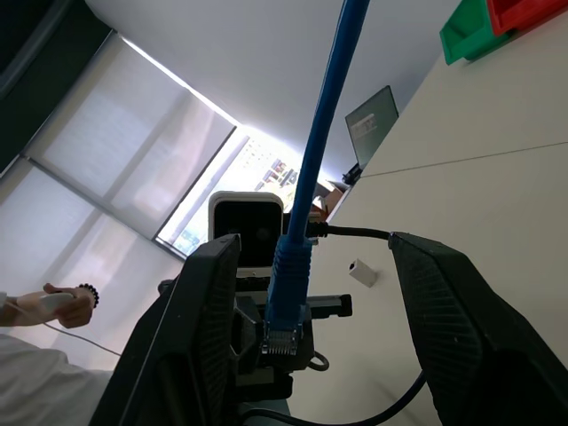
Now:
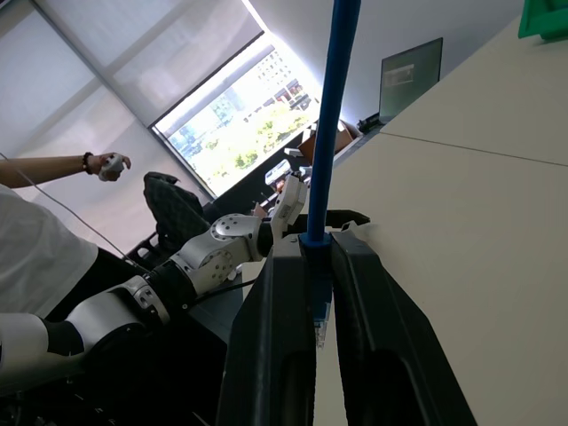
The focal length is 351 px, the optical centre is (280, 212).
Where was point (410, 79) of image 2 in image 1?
[374, 126]
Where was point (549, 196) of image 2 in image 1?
[518, 178]
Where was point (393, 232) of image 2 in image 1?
hidden
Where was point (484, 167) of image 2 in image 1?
[456, 174]
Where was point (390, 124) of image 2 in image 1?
[367, 167]
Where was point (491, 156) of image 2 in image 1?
[459, 163]
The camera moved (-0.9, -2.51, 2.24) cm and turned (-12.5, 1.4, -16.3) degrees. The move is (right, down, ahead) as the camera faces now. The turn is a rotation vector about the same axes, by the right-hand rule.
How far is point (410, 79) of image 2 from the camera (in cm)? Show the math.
Same point in image 1: (374, 126)
Lens distortion: small
Without the rotation = (374, 126) rotated by (12.5, -1.4, 16.3) degrees = (404, 73)
Parallax in x = 404 - 410 = -6 px, too small to triangulate
Depth by eye ≈ 102.1 cm
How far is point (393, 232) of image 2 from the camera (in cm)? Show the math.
Same point in image 1: hidden, so can't triangulate
Depth by eye ≈ 41.2 cm
